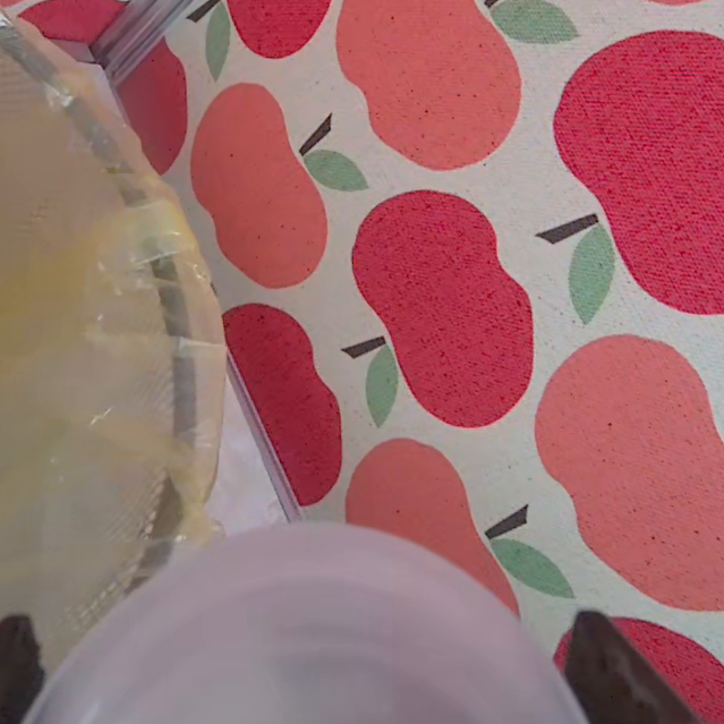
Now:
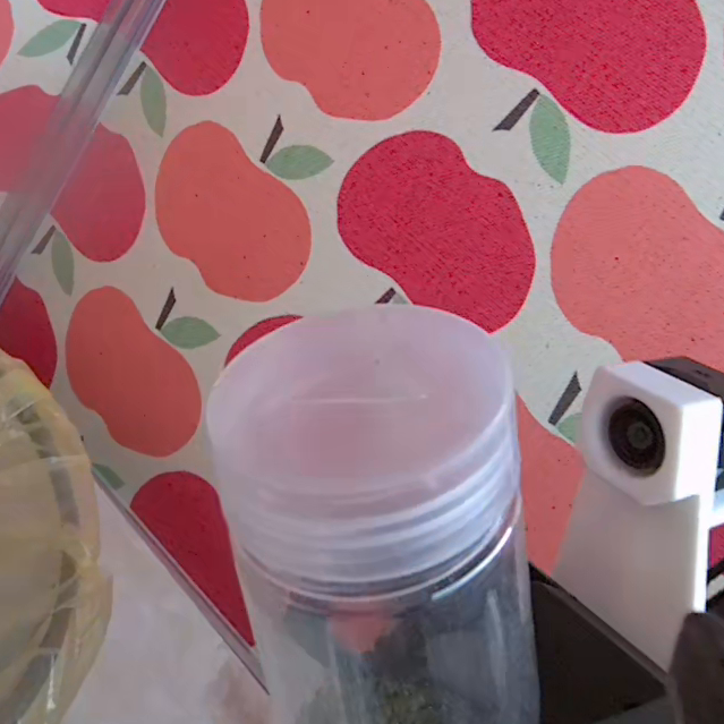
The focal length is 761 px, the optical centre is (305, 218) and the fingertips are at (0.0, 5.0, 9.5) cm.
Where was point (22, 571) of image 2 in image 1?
[110, 489]
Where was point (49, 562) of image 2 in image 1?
[146, 489]
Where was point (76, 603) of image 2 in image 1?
[172, 568]
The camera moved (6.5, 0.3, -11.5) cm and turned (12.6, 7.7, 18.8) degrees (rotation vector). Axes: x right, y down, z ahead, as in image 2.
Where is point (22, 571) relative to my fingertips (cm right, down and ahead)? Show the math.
Same point in image 1: (110, 489)
Lens distortion: small
Corrected for the turn = (110, 489) rotated by (-12.6, -7.7, -18.8) degrees = (112, 788)
Shift in y = 788 - 571 = 217 px
Pixels from centre = 788 - 218 = 570 px
Depth = (focal length × move down - pixels from centre × move ahead) / shift = (761 × 0.3 - 570 × (-11.5)) / 217 = (228.3 - (-6555)) / 217 = 6783.3 / 217 = 31.3 cm
Right of the camera ≈ -11.7 cm
Down from the camera ≈ 13.6 cm
Offset = (right, down, depth) - fingertips = (-11.7, 13.6, 31.3) - (0.0, 5.0, 9.5) = (-11.7, 8.6, 21.8) cm
Between the fingers? no
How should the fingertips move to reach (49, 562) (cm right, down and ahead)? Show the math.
Same point in image 1: (146, 489)
Lens distortion: small
Corrected for the turn = (146, 489) rotated by (-12.6, -7.7, -18.8) degrees = (153, 771)
Shift in y = 771 - 562 = 209 px
Pixels from centre = 771 - 218 = 553 px
Depth = (focal length × move down - pixels from centre × move ahead) / shift = (761 × 0.3 - 553 × (-11.5)) / 209 = (228.3 - (-6359.5)) / 209 = 6587.8 / 209 = 31.5 cm
Right of the camera ≈ -10.6 cm
Down from the camera ≈ 13.3 cm
Offset = (right, down, depth) - fingertips = (-10.6, 13.3, 31.5) - (0.0, 5.0, 9.5) = (-10.6, 8.3, 22.0) cm
Between the fingers? no
